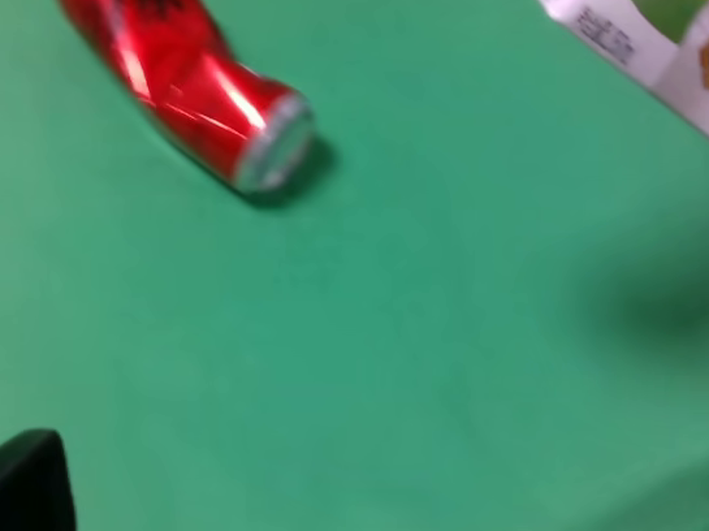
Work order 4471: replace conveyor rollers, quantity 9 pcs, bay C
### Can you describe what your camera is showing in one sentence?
A crumpled, shiny red can lies on a green surface, with part of a white, green and orange package at the top right and a dark object at the bottom left edge.

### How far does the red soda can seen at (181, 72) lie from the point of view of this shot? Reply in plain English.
35.6 centimetres from the camera.

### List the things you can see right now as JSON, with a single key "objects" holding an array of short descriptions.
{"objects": ["crumpled red can", "white package with green and orange parts", "green surface", "dark object at the bottom left edge"]}

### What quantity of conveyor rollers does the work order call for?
9 pcs

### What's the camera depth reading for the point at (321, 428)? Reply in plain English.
Roughly 34.1 centimetres.

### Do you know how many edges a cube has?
12 edges

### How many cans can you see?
One

